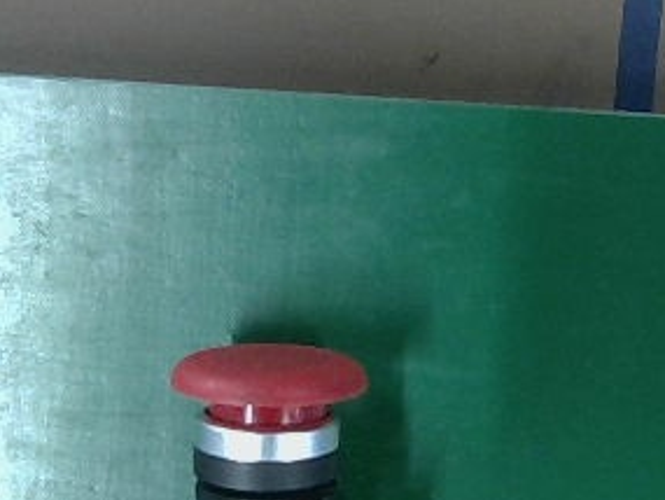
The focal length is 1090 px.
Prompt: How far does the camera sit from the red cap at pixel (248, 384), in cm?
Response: 21.2 cm

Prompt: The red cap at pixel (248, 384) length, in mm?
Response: 39 mm

